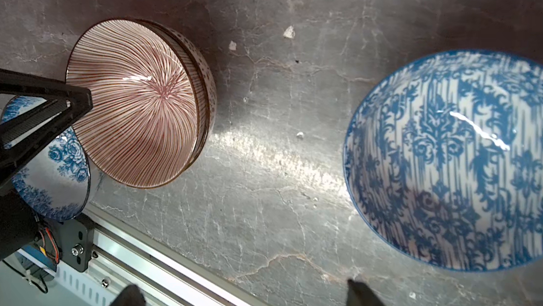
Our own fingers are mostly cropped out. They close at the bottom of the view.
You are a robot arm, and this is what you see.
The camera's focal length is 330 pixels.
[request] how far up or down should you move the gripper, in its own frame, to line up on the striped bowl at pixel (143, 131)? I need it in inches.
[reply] The up/down move of the end effector in its own frame that lines it up with the striped bowl at pixel (143, 131) is 1.8 inches down.
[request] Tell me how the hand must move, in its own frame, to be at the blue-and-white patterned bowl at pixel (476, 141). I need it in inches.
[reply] Move the gripper 5.9 inches to the right, 0.8 inches down and 4.8 inches forward.
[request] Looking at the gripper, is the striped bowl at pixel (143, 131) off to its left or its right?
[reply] For the striped bowl at pixel (143, 131), it's left.
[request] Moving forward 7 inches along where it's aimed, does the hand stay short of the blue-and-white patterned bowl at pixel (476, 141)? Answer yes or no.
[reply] no
